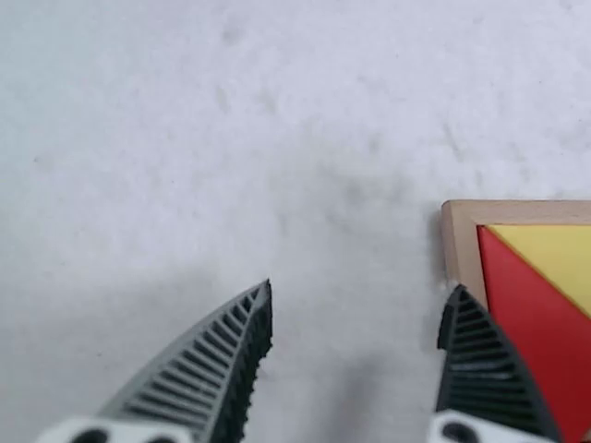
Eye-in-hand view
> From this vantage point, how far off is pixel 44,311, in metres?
Approximately 0.131 m.
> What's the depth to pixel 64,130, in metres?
Maybe 0.145 m.
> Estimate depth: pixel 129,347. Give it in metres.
Pixel 129,347 sits about 0.131 m away.
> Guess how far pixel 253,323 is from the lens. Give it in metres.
I'd estimate 0.108 m.
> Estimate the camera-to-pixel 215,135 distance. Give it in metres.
Pixel 215,135 sits about 0.150 m away.
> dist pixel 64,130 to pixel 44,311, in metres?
It's about 0.061 m.
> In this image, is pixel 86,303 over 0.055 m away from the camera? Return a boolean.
True
